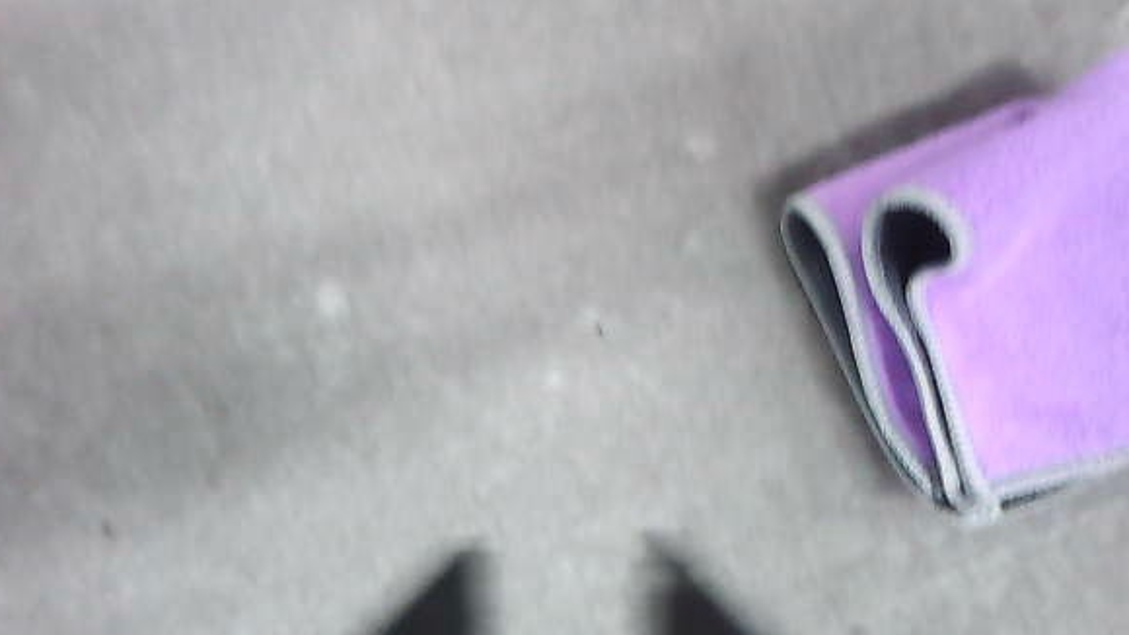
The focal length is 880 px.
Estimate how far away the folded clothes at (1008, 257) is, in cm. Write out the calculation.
Physical size ≈ 12.3 cm
Opposite edges: (953, 125), (1099, 474)
Size in the image = √((1099 - 953)² + (474 - 125)²) = 378 px
Distance from the camera = focal length × physical size / size in the image = 880 × 12.3 / 378 = 28.6 cm
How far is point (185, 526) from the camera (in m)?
0.246
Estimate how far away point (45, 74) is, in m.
0.255
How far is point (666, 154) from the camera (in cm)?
28.7
